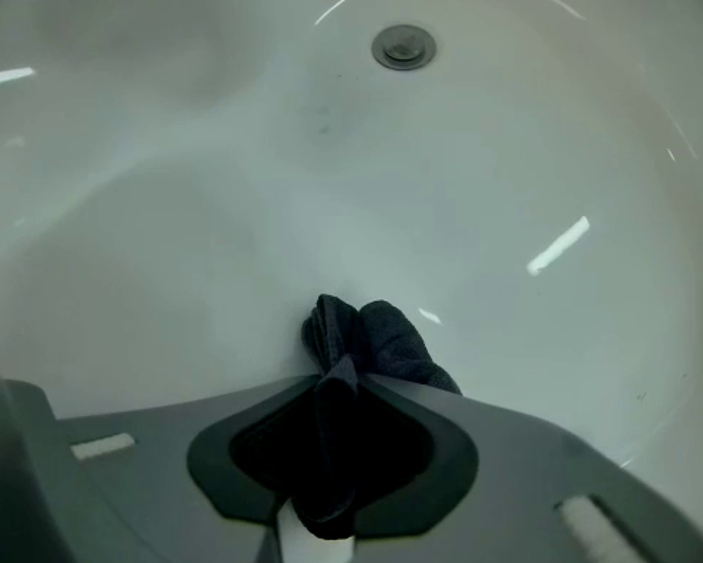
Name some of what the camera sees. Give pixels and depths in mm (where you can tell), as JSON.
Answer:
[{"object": "drain", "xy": [402, 48]}, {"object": "dark cloth", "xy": [378, 339], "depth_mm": 121}]

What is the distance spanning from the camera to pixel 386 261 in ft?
0.626

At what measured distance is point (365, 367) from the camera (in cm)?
11.3

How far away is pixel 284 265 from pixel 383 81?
0.708 feet

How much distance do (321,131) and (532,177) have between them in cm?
21.1

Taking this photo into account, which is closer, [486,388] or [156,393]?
[156,393]

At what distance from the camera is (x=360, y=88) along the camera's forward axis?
0.592 feet

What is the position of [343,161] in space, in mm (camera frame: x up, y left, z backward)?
(114, 7, -190)

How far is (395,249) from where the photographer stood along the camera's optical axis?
0.193 metres

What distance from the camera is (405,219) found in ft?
0.642

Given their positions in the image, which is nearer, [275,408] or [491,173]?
[275,408]

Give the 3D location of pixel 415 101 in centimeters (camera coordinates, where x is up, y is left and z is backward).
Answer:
(18.0, -6.7, -17.5)

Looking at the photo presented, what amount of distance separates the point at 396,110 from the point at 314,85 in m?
0.091

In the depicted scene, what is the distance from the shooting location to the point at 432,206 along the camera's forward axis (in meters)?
0.191

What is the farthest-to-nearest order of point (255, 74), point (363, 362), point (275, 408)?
1. point (255, 74)
2. point (363, 362)
3. point (275, 408)

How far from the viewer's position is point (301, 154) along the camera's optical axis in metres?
0.182

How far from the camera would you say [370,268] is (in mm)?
187

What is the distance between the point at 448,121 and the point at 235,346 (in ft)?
0.904
